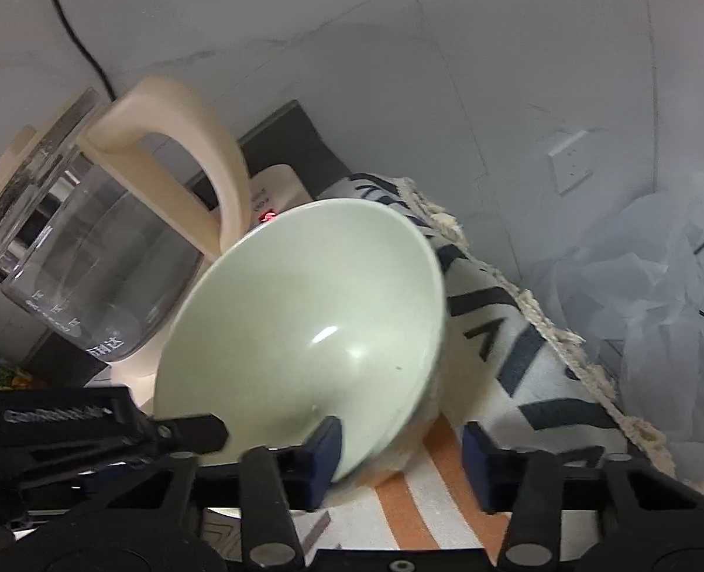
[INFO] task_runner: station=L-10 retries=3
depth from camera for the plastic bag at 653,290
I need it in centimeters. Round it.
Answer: Approximately 57 centimetres.
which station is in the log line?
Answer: The station is L-10.
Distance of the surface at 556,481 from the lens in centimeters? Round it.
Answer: It's 7 centimetres away.
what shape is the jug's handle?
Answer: The jug's handle is a curved loop.
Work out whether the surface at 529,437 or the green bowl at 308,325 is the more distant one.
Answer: The green bowl at 308,325 is further.
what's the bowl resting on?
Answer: The bowl is on a patterned cloth.
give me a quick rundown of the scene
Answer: A pale green bowl sits in front of the black gripper, with a patterned cloth under and beside it. Behind it on the left is a clear jug with a cream handle, next to a cream part with a red lit display. There's a grey-white marbled wall at the back and translucent plastic on the right.
